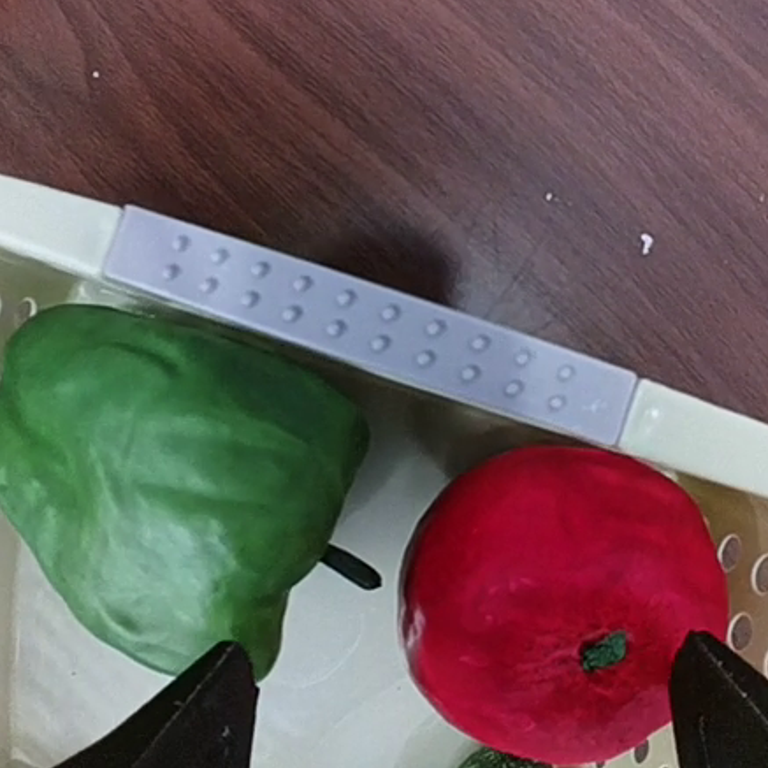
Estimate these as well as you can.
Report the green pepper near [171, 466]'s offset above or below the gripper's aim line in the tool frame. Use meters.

Move the gripper 0.034 m up.

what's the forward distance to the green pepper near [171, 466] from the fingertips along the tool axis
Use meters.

Roughly 0.013 m ahead of the tips.

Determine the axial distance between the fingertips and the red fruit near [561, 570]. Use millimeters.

Around 14 mm to go.

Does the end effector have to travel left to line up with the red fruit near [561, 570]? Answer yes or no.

No.

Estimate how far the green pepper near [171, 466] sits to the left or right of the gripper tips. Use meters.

Maybe 0.048 m to the left.

